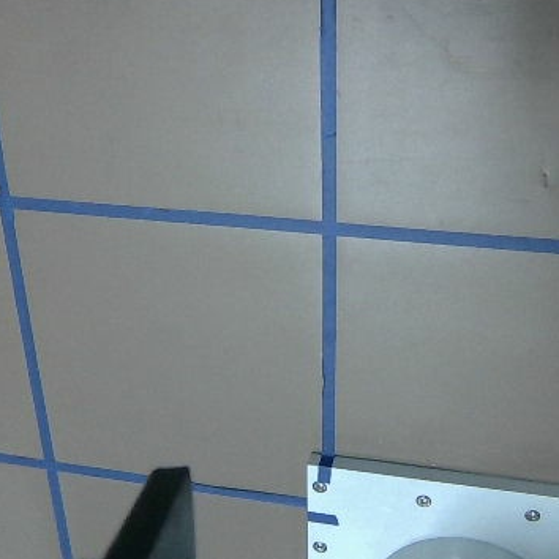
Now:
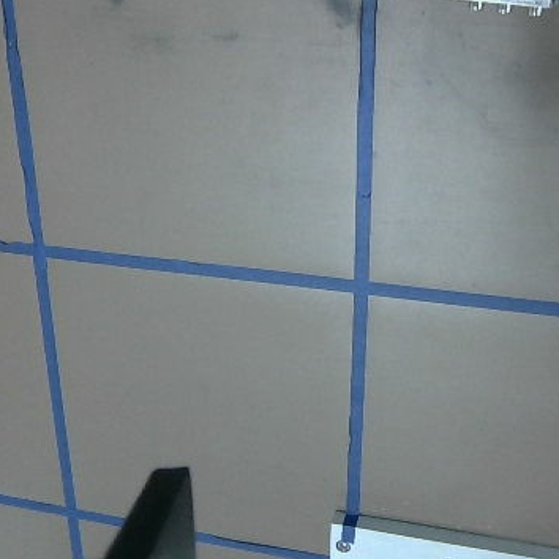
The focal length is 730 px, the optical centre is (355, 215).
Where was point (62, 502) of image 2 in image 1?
[39, 455]
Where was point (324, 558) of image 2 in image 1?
[301, 499]
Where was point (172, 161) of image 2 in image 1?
[136, 106]
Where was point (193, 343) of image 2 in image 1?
[164, 290]
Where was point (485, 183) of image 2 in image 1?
[449, 119]
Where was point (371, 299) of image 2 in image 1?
[340, 240]
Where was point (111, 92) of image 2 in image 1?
[71, 36]
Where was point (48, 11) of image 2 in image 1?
out of view
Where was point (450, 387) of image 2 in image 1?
[420, 326]
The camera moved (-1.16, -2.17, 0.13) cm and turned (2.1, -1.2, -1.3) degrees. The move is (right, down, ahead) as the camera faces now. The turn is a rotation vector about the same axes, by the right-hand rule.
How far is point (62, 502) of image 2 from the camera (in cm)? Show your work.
Match in image 1: (39, 455)
Lens distortion: small
With the camera's turn undone = (39, 455) rotated by (-2.1, 1.2, 1.3) degrees = (47, 476)
Shift in y = 476 - 502 = -26 px
Pixels from centre = 476 - 215 = 261 px
Depth = (focal length · move down - pixels from centre · move ahead) / shift = (730 · (-2.17) - 261 · 0.13) / (-26) = (-1584.1 - 33.93) / (-26) = -1618.03 / (-26) = 62.2 cm
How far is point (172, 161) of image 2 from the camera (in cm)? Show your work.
Match in image 1: (136, 106)
Lens distortion: small
With the camera's turn undone = (136, 106) rotated by (-2.1, 1.2, 1.3) degrees = (156, 129)
Shift in y = 129 - 161 = -32 px
Pixels from centre = 129 - 215 = -86 px
Depth = (focal length · move down - pixels from centre · move ahead) / shift = (730 · (-2.17) - (-86) · 0.13) / (-32) = (-1584.1 - (-11.18)) / (-32) = -1572.92 / (-32) = 49.2 cm
